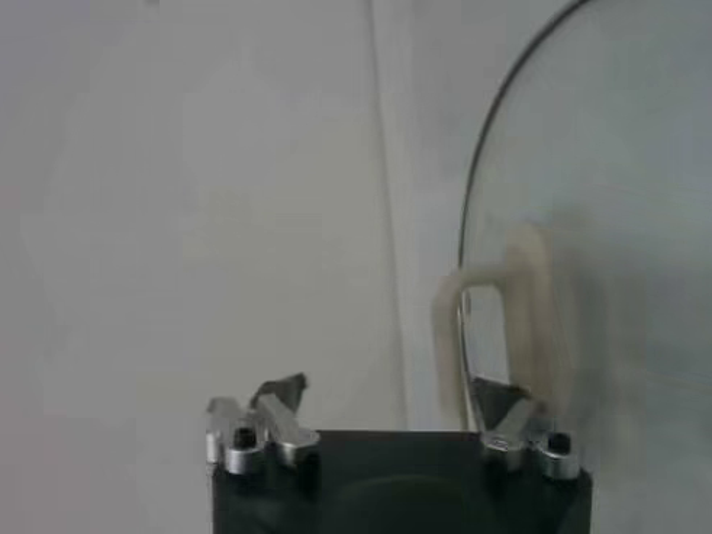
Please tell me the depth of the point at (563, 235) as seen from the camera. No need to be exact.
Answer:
25 cm
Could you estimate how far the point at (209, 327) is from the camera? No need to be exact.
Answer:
54 cm
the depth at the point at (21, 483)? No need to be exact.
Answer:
53 cm
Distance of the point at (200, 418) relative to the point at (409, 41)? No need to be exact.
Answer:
45 cm
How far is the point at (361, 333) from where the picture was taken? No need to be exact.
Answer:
56 cm
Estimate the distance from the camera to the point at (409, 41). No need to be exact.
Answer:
42 cm
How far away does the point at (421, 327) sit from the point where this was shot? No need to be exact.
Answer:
47 cm
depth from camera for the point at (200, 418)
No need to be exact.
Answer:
55 cm
